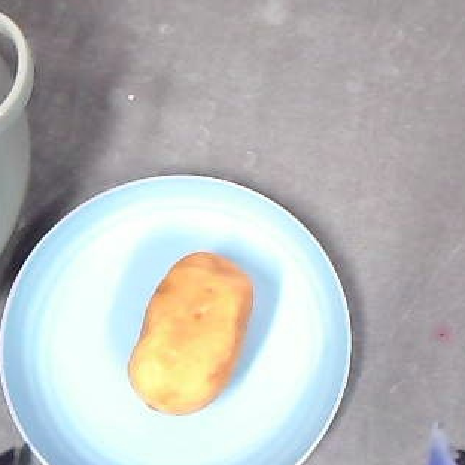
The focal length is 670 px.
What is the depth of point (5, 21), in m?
0.32
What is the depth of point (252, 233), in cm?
41.0
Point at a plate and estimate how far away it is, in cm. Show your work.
Location: (76, 409)
Endpoints: (0, 347), (350, 347)
Span in pixels = 350 - 0 = 350 px
Actual span ~ 20.0 cm
Depth = focal length * actual span / span in pixels = 670 * 20.0 / 350 = 38.3 cm
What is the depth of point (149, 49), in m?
0.46
